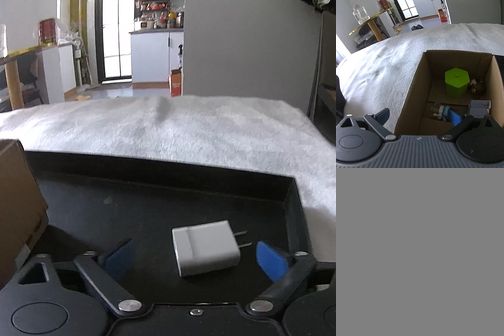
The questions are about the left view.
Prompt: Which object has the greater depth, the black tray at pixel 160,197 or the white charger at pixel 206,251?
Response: I'd go with the black tray.

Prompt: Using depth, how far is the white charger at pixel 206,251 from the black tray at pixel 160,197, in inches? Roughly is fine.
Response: ~3 inches

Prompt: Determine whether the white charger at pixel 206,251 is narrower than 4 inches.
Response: yes

